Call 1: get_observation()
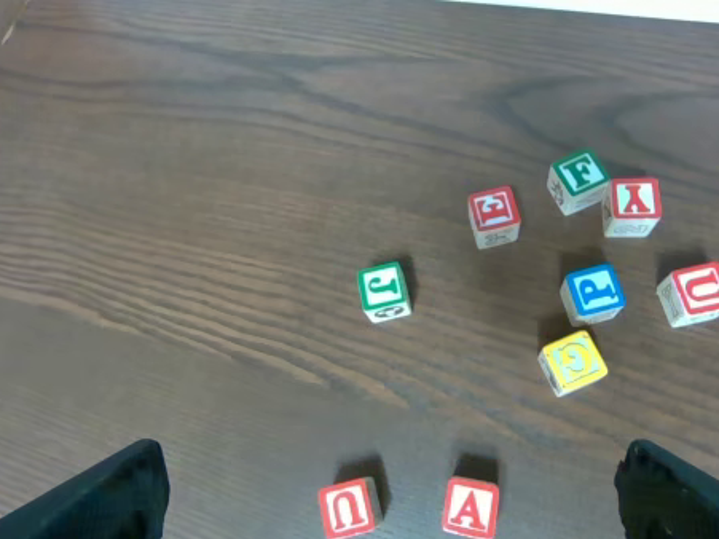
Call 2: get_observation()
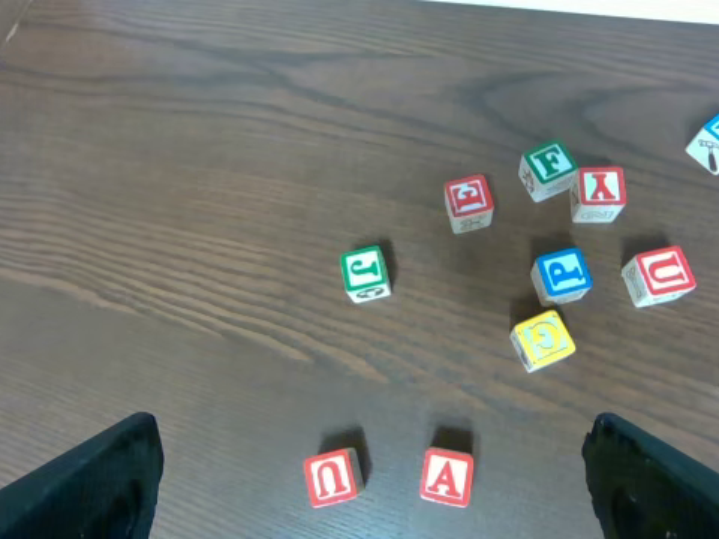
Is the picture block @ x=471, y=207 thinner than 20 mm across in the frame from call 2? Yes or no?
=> no
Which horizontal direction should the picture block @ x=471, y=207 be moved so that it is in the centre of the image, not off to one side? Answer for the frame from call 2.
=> left
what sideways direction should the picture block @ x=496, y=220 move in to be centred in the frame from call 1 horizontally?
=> left
